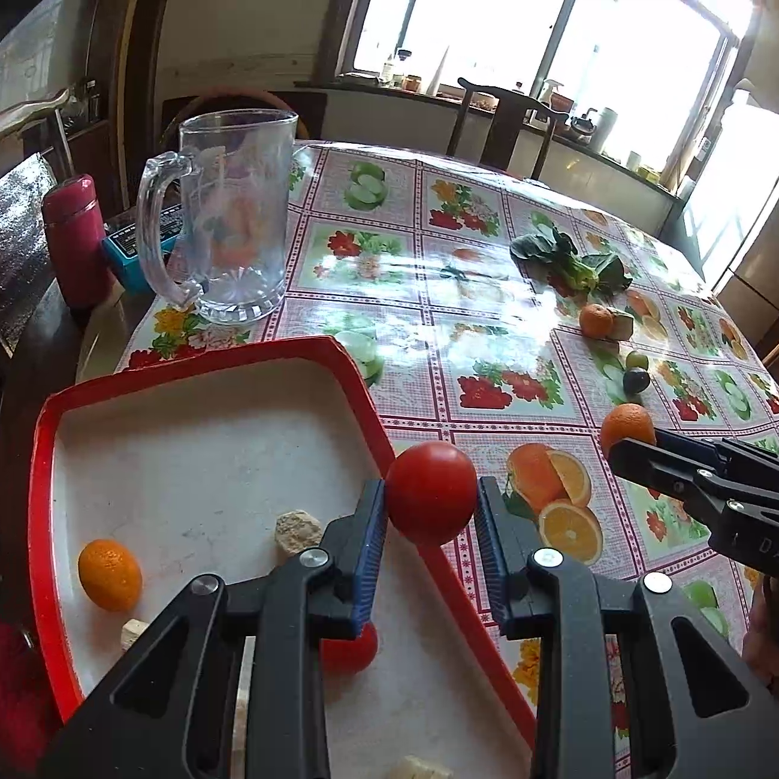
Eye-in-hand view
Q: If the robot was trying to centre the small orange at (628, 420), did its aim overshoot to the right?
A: No.
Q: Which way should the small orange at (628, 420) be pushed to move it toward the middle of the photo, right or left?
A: Left.
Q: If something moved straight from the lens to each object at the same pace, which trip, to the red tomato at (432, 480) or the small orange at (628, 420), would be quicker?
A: The red tomato.
